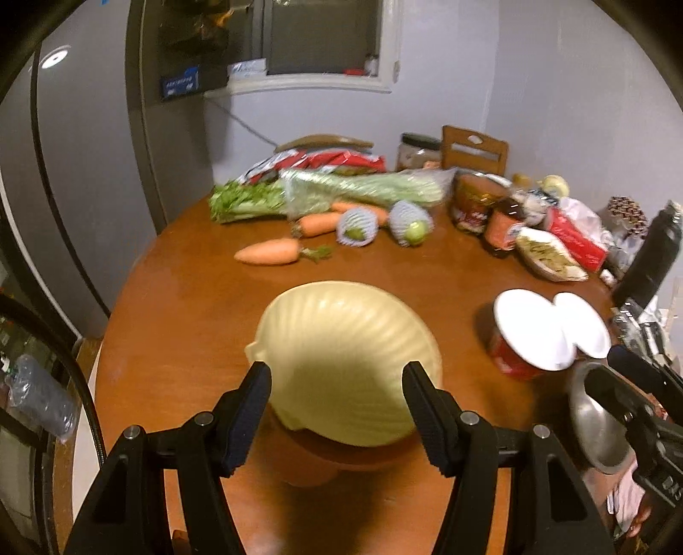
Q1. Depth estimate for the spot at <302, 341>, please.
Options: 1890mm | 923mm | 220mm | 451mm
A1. 220mm

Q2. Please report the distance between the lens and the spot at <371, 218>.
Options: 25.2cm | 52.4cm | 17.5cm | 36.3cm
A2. 36.3cm

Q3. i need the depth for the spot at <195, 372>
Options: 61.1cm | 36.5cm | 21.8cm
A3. 21.8cm

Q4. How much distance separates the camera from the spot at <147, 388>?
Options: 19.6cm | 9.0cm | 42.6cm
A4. 19.6cm

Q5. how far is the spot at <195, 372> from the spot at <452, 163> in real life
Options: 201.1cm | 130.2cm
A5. 130.2cm

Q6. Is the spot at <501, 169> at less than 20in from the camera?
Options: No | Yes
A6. No

